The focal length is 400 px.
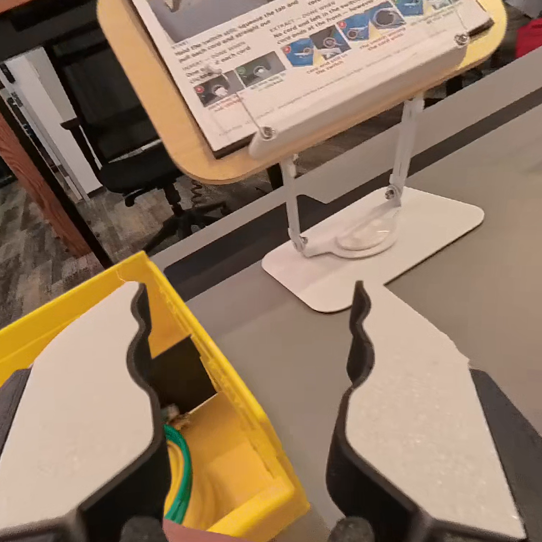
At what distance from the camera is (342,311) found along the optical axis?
1.334ft

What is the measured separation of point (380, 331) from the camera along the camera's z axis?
101mm

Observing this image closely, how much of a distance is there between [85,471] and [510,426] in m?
0.077

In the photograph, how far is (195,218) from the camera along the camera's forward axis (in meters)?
2.106

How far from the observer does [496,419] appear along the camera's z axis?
0.076 meters

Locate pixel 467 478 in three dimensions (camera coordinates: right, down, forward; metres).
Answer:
(0.032, 0.035, 0.064)

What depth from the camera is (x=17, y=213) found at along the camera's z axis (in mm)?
4326

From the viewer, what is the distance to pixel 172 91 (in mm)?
373

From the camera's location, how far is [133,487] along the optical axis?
0.206 ft

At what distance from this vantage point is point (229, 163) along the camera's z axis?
0.357 meters

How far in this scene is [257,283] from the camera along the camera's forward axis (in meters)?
0.495

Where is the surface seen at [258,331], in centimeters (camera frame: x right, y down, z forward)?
(-1.5, 6.8, 41.9)

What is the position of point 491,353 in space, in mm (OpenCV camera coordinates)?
(170, 67, 314)
